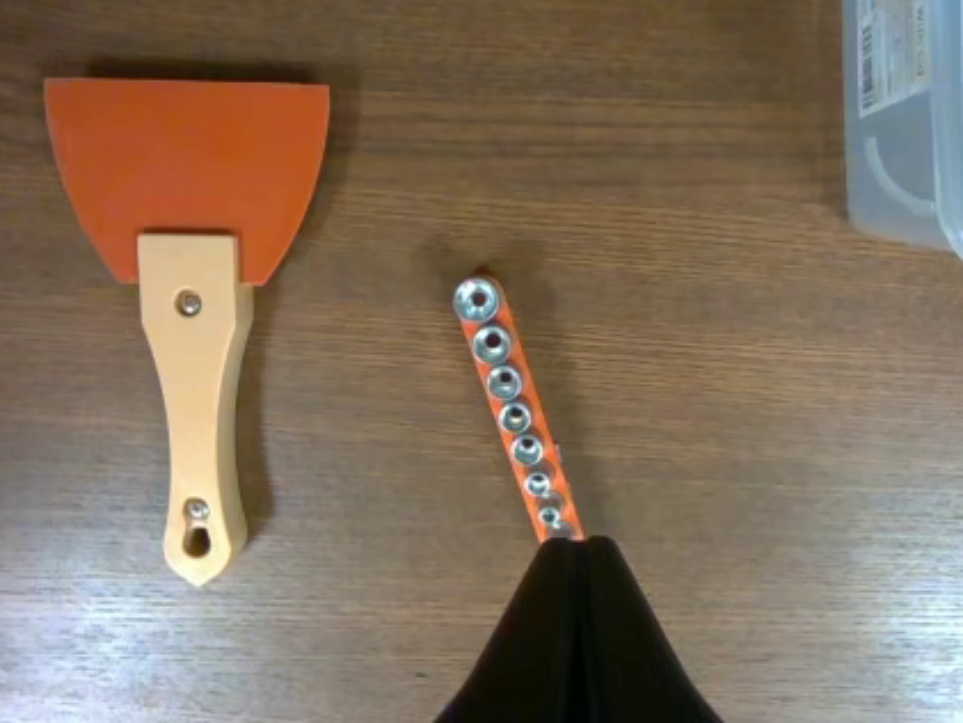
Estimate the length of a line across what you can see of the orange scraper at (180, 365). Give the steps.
Actual size ≈ 17.5 cm
Edges: (175, 568), (187, 83)
Size in pixels = √((187 − 175)² + (568 − 83)²) = 485 px
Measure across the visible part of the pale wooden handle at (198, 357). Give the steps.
Actual size ≈ 12.5 cm
Edges: (192, 234), (211, 576)
Size in pixels = √((211 − 192)² + (576 − 234)²) = 343 px
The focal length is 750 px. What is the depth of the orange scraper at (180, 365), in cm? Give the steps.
Distance = focal length × actual size / size in pixels = 750 × 17.5 / 485 = 27.1 cm
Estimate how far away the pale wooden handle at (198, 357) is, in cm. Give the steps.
Distance = focal length × actual size / size in pixels = 750 × 12.5 / 343 = 27.3 cm
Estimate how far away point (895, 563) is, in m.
0.294
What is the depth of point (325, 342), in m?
0.280
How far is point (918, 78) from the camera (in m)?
0.202
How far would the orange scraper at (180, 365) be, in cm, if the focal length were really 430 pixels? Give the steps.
Distance = focal length × actual size / size in pixels = 430 × 17.5 / 485 = 15.5 cm
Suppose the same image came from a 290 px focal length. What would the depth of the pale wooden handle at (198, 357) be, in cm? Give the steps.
Distance = focal length × actual size / size in pixels = 290 × 12.5 / 343 = 10.6 cm
